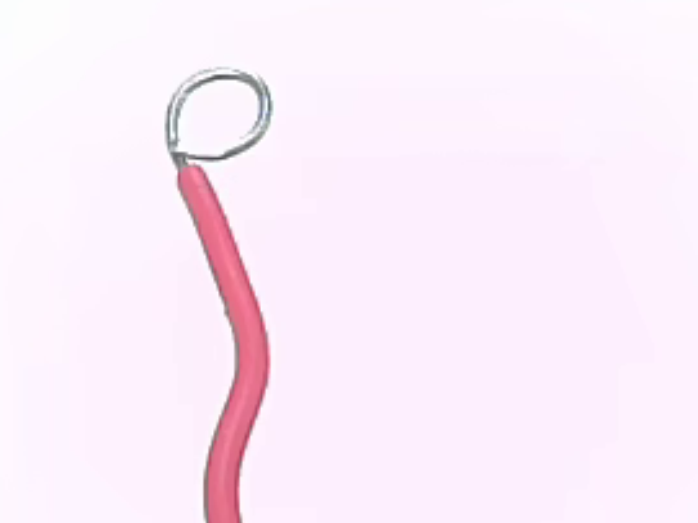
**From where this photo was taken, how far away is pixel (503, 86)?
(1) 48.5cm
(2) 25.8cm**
(2)

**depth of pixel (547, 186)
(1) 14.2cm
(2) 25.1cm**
(2)

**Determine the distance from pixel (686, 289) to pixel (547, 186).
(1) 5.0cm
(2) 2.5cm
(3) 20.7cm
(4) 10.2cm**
(2)

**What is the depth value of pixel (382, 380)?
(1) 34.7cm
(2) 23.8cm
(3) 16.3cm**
(2)

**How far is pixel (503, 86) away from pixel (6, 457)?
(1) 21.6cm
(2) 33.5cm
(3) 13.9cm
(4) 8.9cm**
(4)

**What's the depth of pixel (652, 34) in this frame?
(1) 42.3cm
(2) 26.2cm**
(2)

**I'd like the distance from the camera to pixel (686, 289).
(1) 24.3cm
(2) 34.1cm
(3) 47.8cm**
(1)

